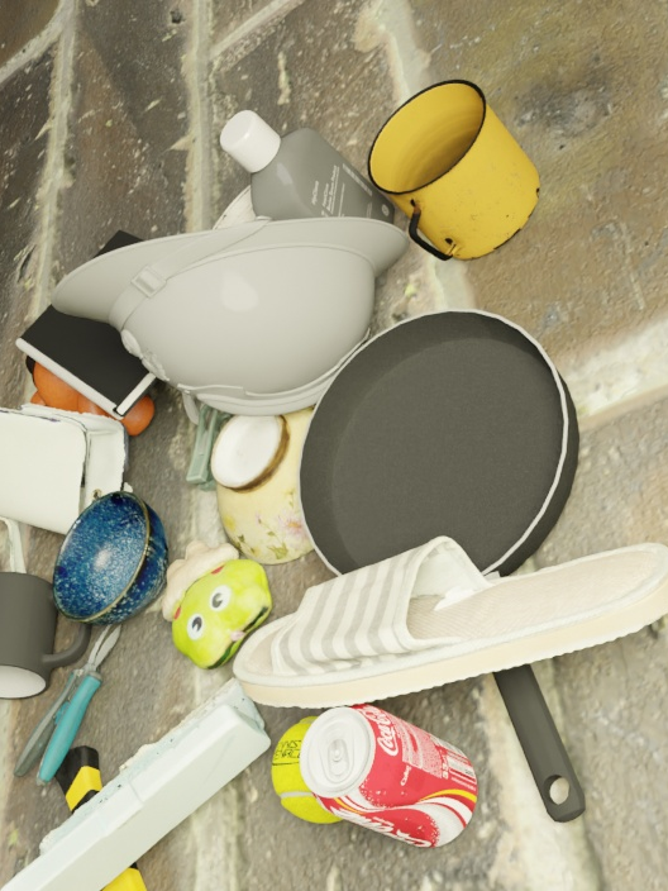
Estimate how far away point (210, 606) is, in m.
0.872
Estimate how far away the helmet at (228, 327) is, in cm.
85.5
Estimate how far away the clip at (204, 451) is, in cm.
98.6
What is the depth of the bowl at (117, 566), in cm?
96.4
